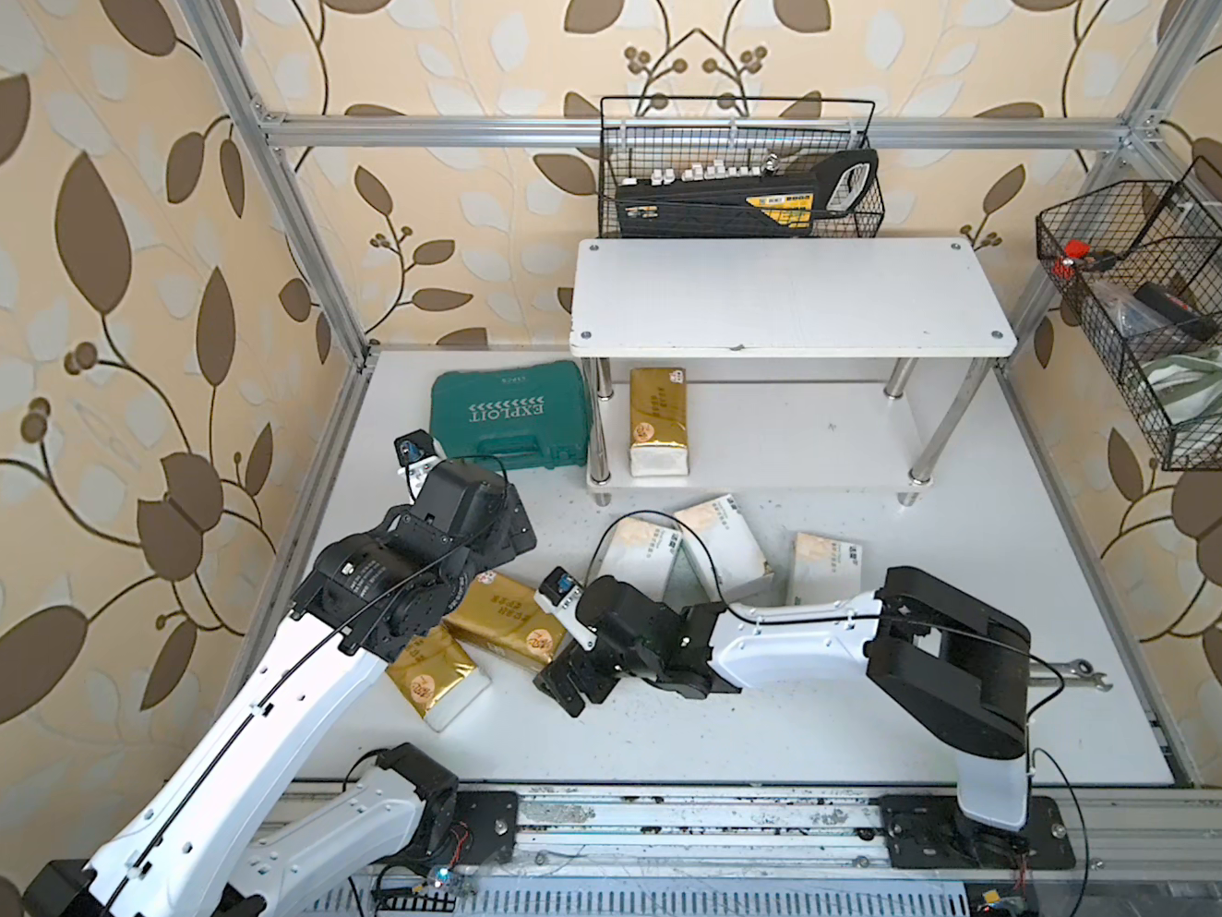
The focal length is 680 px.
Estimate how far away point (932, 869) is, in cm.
73.0
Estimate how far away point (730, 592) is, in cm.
90.1
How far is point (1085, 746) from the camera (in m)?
0.811
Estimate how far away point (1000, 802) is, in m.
0.599
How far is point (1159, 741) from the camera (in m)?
0.824
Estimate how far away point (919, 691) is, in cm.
46.8
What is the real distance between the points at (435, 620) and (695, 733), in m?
0.451
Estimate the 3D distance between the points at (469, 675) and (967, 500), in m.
0.755
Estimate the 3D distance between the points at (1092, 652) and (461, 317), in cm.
108.2
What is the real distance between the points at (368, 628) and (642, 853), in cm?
48.8
